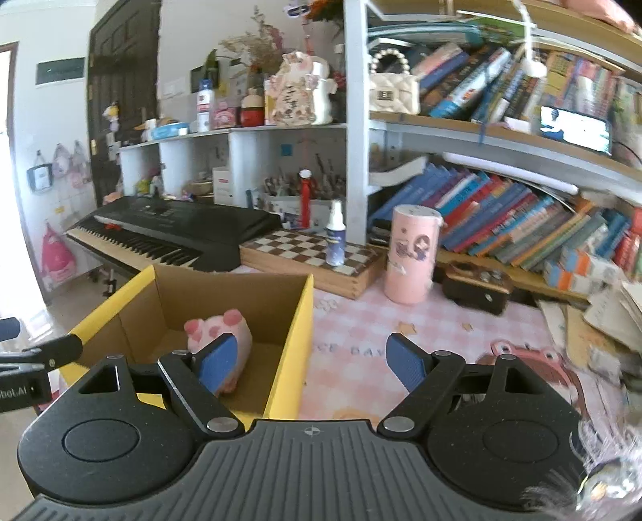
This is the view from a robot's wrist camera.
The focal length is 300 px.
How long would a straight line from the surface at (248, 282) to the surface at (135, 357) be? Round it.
~20 centimeters

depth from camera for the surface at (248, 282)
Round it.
~37 centimeters

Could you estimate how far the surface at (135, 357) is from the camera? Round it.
~35 centimeters

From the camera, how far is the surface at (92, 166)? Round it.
~190 centimeters

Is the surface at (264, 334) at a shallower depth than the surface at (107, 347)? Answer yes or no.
no

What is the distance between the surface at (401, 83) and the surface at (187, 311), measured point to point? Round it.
~56 centimeters

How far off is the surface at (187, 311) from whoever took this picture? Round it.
~41 centimeters

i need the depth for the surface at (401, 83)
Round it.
~49 centimeters

